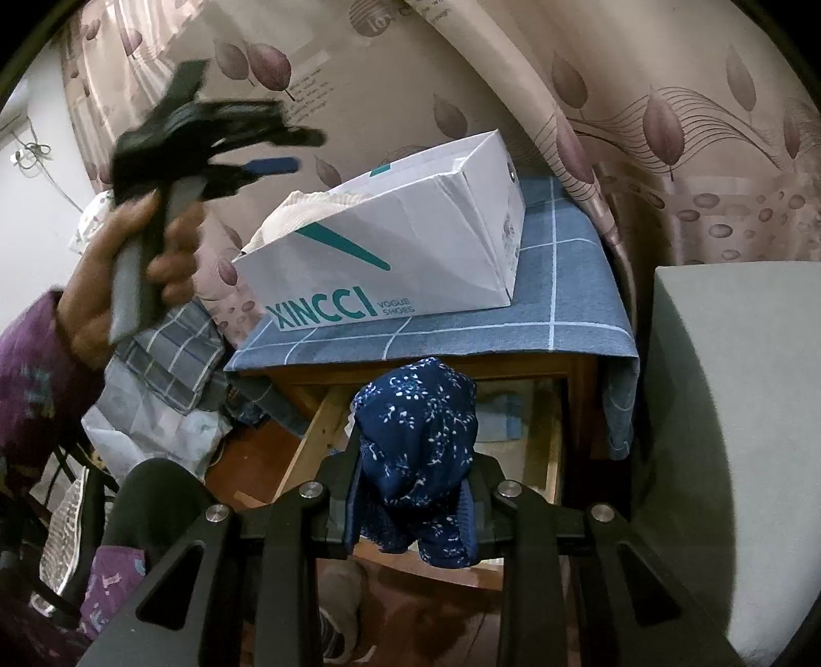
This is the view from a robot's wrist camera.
How much jaw opening does the dark blue underwear near (418, 436) require?
About 0.034 metres.
what is distance of the open drawer near (556, 457) to the camera
About 0.284 metres.
